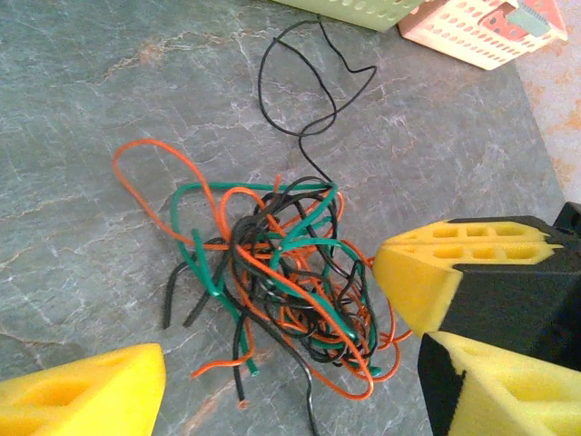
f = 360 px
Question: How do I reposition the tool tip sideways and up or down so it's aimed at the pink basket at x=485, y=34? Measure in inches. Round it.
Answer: 8in to the right, then 3in up

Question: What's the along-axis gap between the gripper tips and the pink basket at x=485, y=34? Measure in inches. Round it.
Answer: 13in

